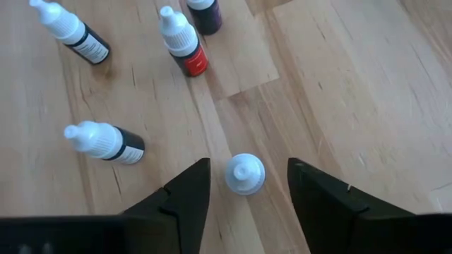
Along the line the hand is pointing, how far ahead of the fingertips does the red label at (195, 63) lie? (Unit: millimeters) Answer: Approximately 44 mm.
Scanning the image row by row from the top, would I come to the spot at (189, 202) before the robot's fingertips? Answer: No.
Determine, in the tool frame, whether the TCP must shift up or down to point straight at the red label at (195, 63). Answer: It's up.
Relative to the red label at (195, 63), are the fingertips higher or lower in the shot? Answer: In the shot, the fingertips appear lower than the red label at (195, 63).
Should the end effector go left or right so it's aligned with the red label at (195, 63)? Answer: Confirmed: left.
